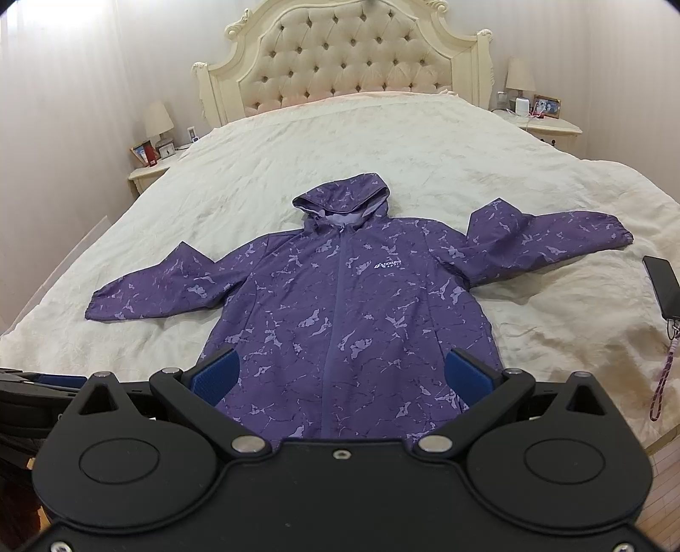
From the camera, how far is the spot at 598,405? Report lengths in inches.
2.4 inches
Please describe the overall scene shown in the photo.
The photo shows a bedroom in which a purple patterned hooded jacket is spread out on a bed with a cream-coloured cover. The bed has an ornate tufted headboard and stands between two bedside tables with lamps. Dark gripper parts with blue pads are visible in the foreground.
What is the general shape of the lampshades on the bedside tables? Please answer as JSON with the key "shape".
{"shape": "tapered cylinder"}
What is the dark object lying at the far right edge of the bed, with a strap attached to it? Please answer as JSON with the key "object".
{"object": "smartphone"}
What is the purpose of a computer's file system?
A file system organises how data is stored, named and retrieved on a storage device.
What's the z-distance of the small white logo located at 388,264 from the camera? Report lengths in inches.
22.4 inches
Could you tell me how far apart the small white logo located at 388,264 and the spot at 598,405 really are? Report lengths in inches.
20.1 inches
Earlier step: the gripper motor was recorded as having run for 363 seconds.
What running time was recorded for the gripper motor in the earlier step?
The recorded running time of the gripper motor was 363 seconds.
